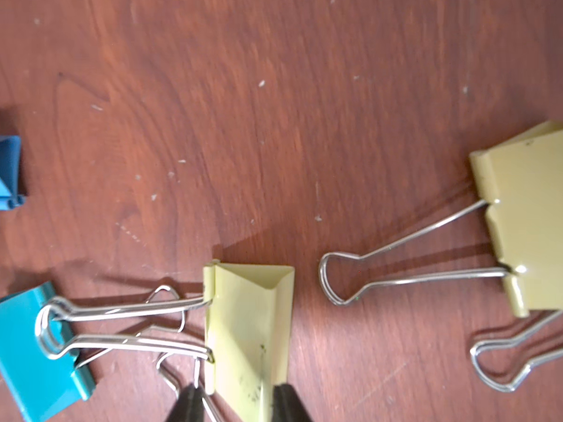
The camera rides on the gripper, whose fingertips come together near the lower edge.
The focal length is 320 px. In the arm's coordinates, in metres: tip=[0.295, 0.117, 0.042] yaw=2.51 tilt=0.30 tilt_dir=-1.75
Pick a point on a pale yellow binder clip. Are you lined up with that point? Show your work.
Pale yellow binder clip: pixel (244, 299)
Where the gripper would land: (249, 375)
Gap right in the image ≈ -0.003 m
Gap up in the image ≈ 0.023 m
Image right, in the arm's axes = (cos(yaw), sin(yaw)) = (cos(2.51), sin(2.51)) = (-0.807, 0.590)
Image up, in the arm's axes = (-sin(yaw), cos(yaw)) = (-0.590, -0.807)
Move = gap right × image right + gap up × image up = -0.003 × (-0.807, 0.590) + 0.023 × (-0.590, -0.807) = (-0.011, -0.020) m
New position = tip + move = (0.295, 0.117) + (-0.011, -0.020) = (0.284, 0.097) m
Distance to move = √((-0.011)² + (-0.020)²) = 0.023 m
Lined up (within 0.02 m)? 0.023 ≥ 0.02, so no
